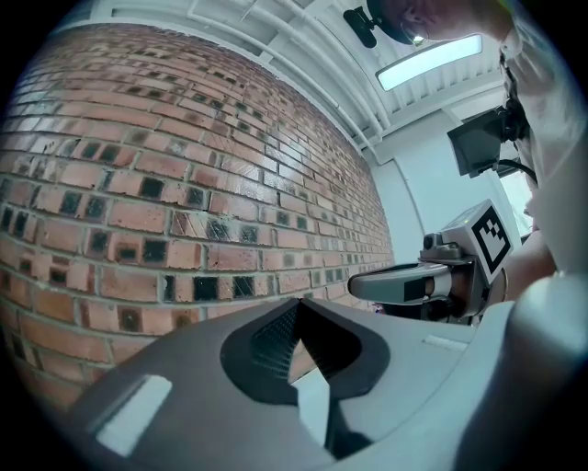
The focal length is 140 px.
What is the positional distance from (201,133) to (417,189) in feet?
6.050

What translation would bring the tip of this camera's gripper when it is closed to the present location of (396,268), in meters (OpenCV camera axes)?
(0.118, -0.010, 0.039)

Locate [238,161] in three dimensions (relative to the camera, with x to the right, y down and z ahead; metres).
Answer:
(-0.158, -0.198, 0.343)

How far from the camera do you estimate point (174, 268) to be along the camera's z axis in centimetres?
19.9

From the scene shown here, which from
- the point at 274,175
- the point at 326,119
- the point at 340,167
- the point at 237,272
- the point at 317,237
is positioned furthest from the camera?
the point at 326,119

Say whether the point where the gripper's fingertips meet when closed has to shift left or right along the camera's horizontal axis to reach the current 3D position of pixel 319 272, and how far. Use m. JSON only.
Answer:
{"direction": "right", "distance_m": 0.072}

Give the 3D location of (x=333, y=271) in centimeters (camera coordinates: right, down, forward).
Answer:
(14.7, 14.8, 51.1)

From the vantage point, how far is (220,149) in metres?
0.312

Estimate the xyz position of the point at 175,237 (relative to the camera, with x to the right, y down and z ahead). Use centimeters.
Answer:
(-22.5, 0.9, 21.1)

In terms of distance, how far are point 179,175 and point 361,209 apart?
38.48 inches

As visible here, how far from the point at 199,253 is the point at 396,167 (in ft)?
6.592

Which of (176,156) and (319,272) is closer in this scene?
(176,156)

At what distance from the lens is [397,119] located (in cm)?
124.0

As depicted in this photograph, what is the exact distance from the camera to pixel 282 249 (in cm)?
37.5

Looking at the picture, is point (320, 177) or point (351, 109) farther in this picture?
point (351, 109)

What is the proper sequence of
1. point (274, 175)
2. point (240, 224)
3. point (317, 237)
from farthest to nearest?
1. point (317, 237)
2. point (274, 175)
3. point (240, 224)

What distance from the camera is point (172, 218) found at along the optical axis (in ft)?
0.700

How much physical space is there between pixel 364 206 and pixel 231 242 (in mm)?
971

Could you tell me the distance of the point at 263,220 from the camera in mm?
357

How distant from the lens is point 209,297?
228mm

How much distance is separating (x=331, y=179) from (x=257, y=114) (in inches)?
18.28

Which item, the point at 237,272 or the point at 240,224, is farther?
the point at 240,224

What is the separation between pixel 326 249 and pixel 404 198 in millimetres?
1436

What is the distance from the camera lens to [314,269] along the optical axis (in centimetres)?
44.3

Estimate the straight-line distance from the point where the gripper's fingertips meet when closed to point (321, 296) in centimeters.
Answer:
36.6

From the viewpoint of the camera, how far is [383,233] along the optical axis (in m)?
1.196

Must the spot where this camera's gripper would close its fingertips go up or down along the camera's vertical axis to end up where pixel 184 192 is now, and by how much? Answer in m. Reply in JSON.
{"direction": "up", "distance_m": 0.137}
